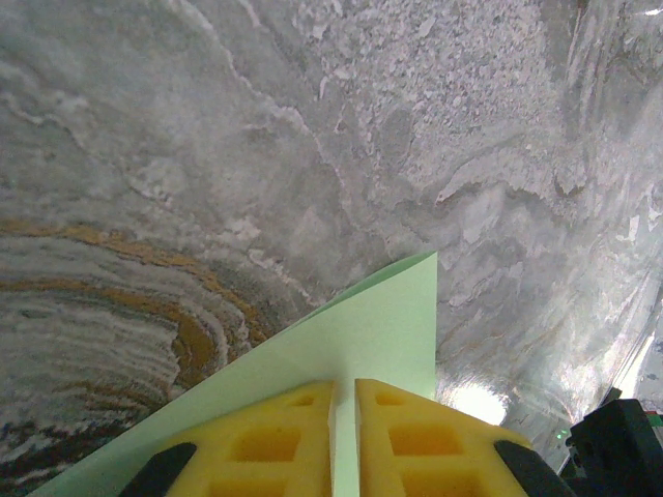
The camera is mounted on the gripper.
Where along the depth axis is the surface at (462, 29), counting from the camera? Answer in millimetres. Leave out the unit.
92
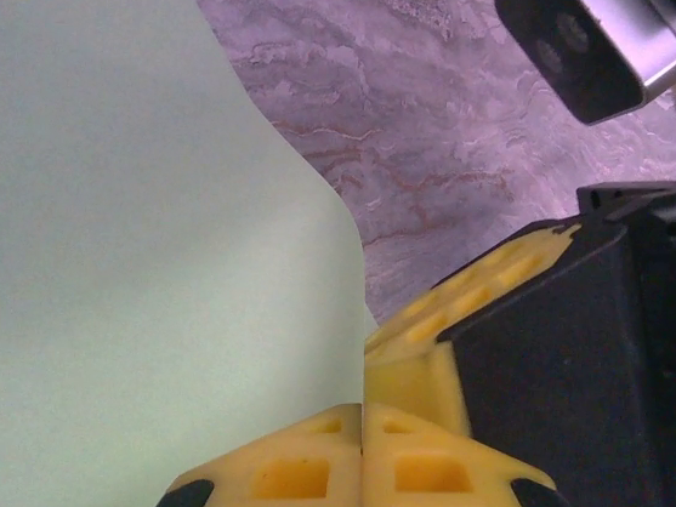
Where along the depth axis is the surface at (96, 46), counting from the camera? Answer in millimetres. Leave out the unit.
112
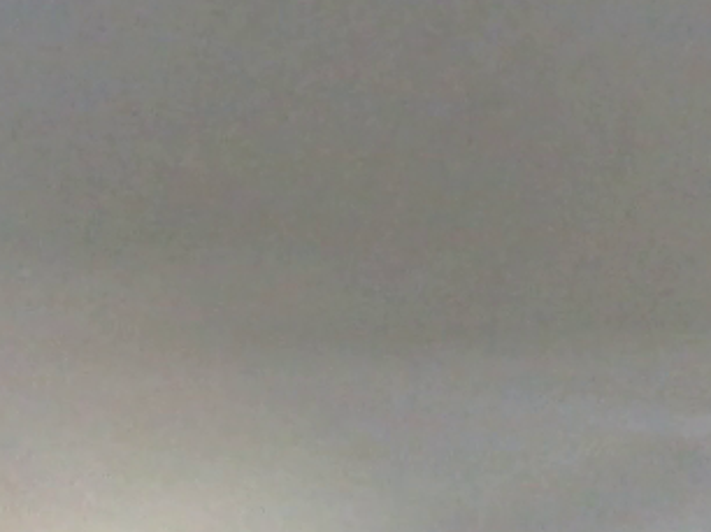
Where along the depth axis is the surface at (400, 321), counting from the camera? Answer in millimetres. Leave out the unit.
100
